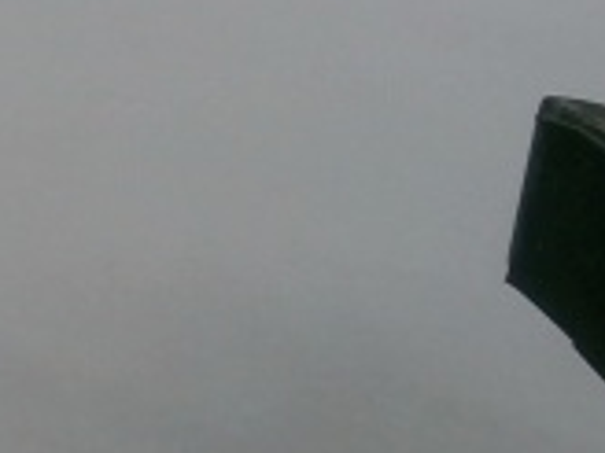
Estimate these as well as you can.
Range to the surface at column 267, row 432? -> About 16.8cm.
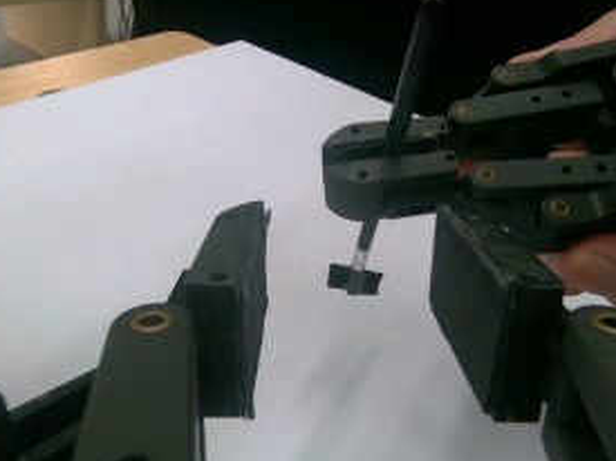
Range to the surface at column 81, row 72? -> About 49.9cm.
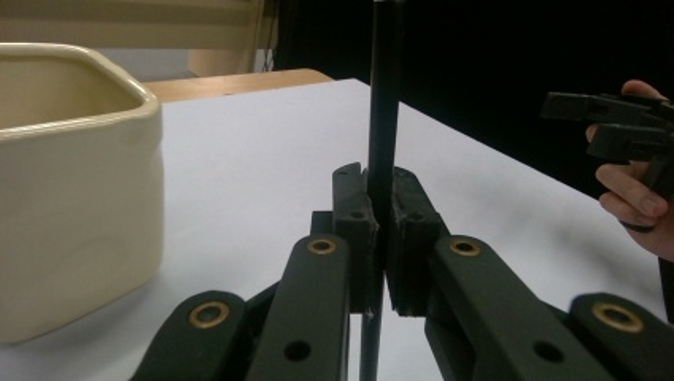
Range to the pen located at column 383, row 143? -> About 8.5cm.
